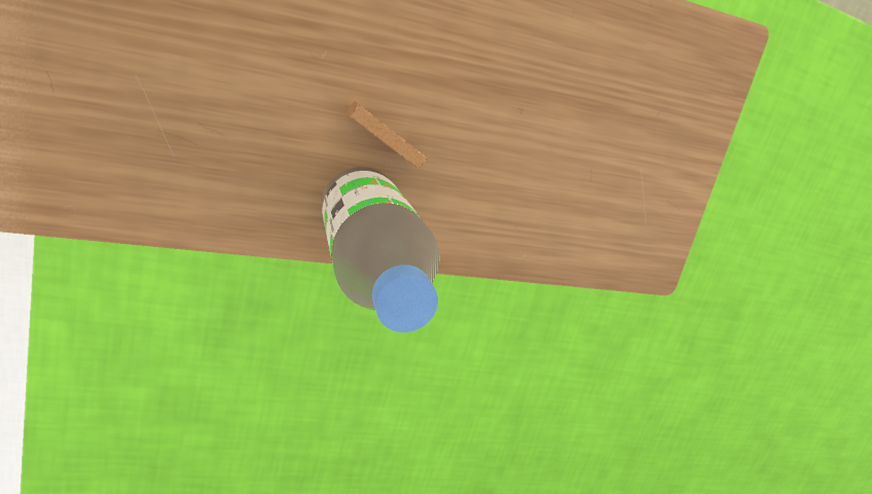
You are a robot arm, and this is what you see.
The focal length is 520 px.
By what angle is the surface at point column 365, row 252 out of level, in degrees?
64
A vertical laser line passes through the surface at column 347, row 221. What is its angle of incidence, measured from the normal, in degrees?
90
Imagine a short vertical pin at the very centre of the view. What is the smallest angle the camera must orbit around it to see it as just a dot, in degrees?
25
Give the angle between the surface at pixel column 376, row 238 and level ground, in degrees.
64
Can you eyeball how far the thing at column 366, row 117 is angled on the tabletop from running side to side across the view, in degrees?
39
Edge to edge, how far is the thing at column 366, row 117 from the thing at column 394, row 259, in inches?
0.8
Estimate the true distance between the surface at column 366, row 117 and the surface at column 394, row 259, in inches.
5.5
